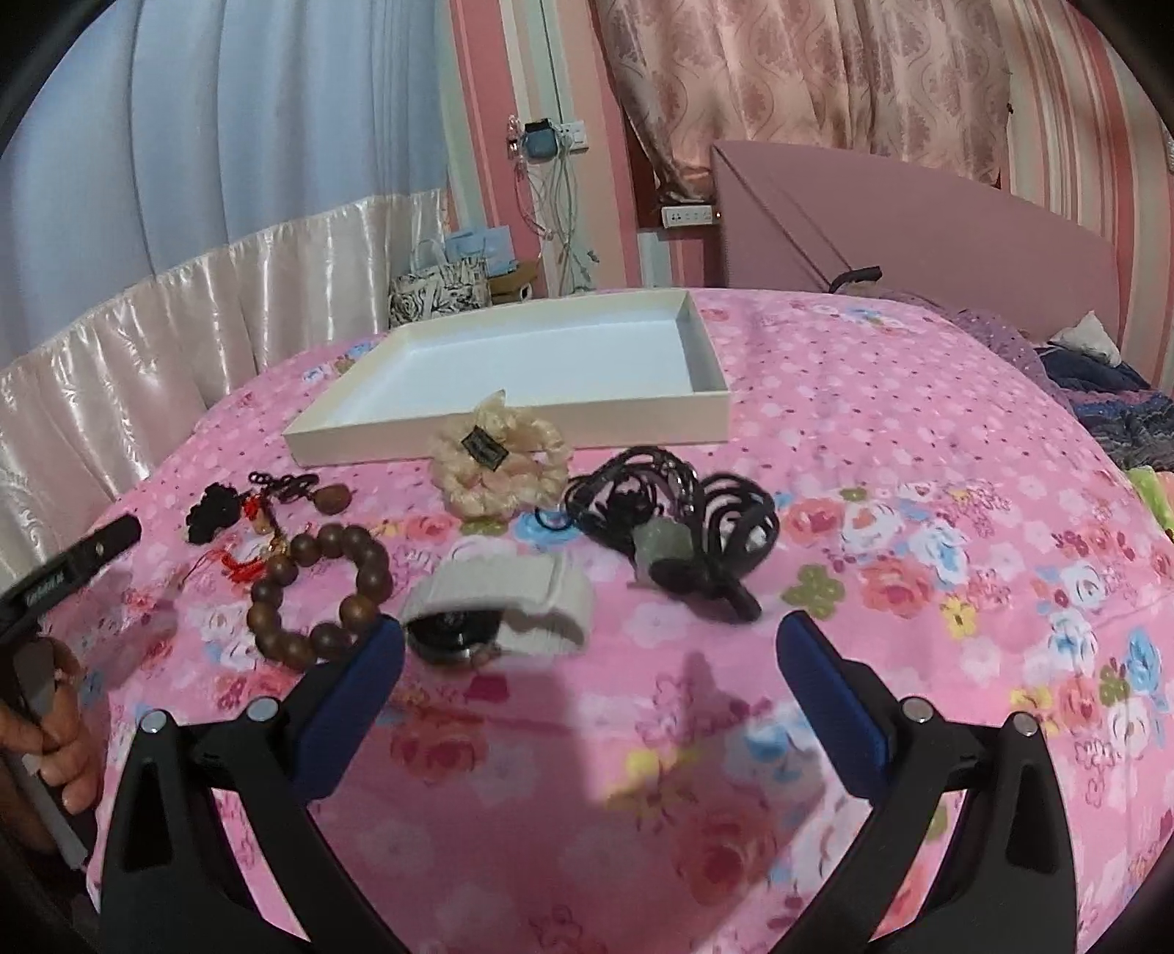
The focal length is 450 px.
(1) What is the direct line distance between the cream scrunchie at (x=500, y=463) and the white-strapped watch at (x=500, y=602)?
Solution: Roughly 11.5 cm in a straight line.
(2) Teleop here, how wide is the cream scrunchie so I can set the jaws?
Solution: Best guess: 6.9 cm.
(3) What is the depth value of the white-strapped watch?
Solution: The depth is 14.6 cm.
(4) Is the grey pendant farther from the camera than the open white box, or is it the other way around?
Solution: The open white box is more distant.
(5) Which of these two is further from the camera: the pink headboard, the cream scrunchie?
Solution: It would be the pink headboard.
